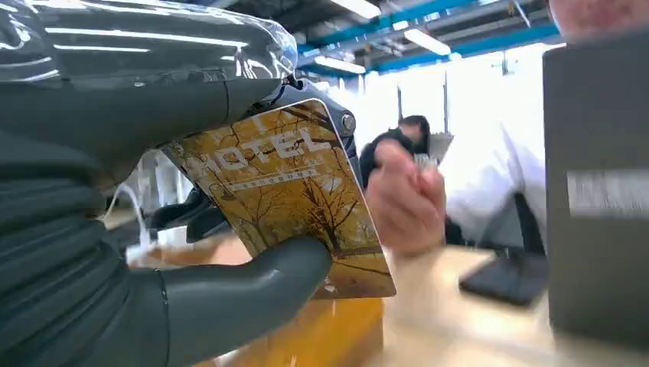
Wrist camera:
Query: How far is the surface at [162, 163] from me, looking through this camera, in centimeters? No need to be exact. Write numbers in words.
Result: One hundred ten centimetres
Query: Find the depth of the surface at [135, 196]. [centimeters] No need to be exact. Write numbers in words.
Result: One hundred fifteen centimetres
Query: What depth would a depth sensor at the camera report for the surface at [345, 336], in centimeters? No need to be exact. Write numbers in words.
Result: Twenty-five centimetres
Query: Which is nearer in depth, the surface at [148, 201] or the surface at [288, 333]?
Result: The surface at [288, 333]
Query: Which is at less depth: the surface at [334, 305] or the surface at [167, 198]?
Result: The surface at [334, 305]
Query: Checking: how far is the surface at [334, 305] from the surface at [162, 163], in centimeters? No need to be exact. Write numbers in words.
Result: One hundred four centimetres
